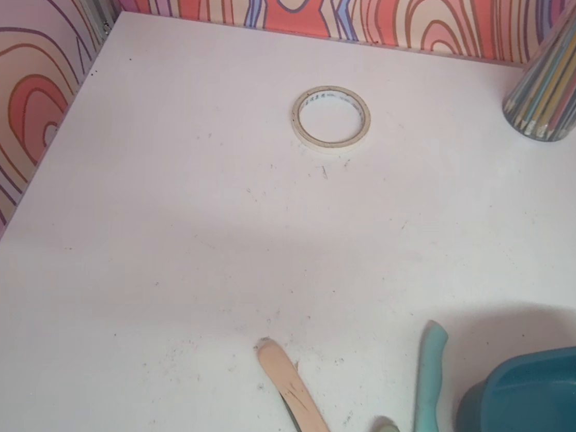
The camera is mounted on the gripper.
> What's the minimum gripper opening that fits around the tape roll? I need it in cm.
9.1
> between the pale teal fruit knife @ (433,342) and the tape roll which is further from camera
tape roll
